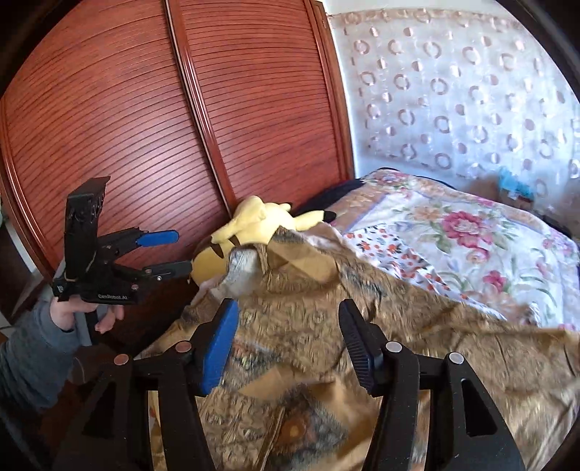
the red wooden wardrobe doors at <152, 109> camera depth = 51 centimeters
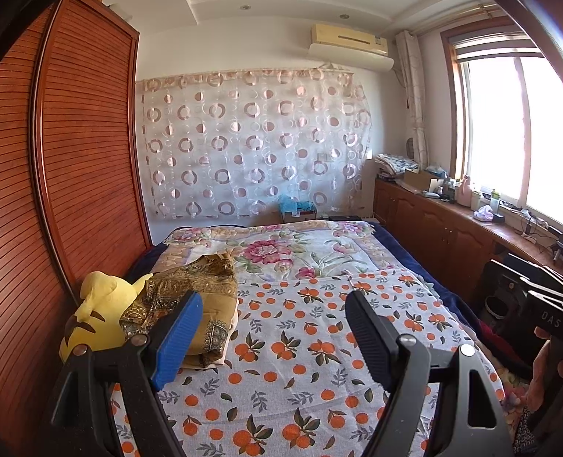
the yellow plush toy at <95, 317> camera depth = 44 centimeters
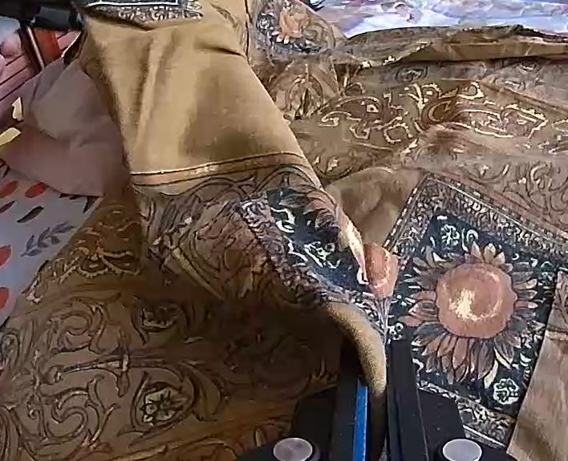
the point at <438, 188> camera depth = 21 centimeters
